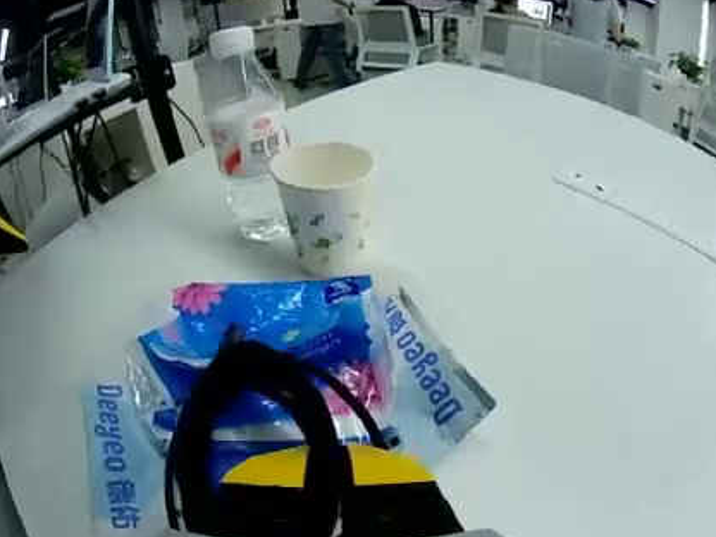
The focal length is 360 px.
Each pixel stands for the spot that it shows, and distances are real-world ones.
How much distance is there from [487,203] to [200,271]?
0.27 m

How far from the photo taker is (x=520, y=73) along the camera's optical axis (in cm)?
89.5

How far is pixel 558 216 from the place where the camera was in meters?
0.33

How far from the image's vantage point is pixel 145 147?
1.56 m

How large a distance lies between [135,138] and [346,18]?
2.46 m

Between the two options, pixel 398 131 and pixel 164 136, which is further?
pixel 164 136

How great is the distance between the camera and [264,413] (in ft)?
0.54

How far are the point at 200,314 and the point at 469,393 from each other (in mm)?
160

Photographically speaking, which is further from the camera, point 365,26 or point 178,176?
point 365,26

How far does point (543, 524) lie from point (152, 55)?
0.70 metres

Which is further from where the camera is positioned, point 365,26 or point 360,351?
point 365,26

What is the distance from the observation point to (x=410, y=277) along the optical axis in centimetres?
26.7

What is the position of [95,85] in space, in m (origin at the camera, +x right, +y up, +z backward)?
(-0.322, 0.240, -0.329)

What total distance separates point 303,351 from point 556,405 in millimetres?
152

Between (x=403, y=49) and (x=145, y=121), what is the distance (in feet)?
5.99

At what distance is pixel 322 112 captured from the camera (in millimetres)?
568

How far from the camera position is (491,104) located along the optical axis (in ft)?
2.00

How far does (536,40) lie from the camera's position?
825mm

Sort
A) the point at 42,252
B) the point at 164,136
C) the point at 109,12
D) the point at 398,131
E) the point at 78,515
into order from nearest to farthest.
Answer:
the point at 78,515
the point at 109,12
the point at 42,252
the point at 398,131
the point at 164,136

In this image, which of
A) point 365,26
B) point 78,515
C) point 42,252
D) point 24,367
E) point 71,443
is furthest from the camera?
point 365,26

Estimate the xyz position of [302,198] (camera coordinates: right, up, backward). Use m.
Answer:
(-0.033, 0.043, -0.218)

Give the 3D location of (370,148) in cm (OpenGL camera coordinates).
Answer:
(1.8, 15.1, -44.5)

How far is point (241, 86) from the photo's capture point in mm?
224
